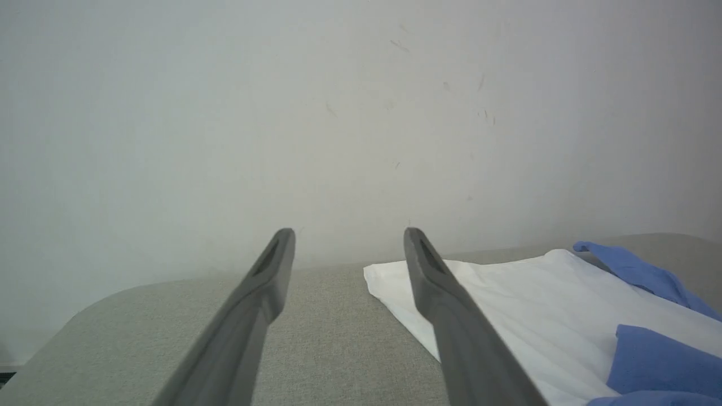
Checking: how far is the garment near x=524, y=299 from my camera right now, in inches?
13.1 in.

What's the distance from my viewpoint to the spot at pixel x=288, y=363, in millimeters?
273 mm.

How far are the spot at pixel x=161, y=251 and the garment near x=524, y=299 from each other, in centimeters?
63.4 cm.

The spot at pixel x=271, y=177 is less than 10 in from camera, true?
No.

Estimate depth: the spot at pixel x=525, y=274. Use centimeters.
37.7 cm.

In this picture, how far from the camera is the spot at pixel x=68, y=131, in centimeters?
43.8 cm.

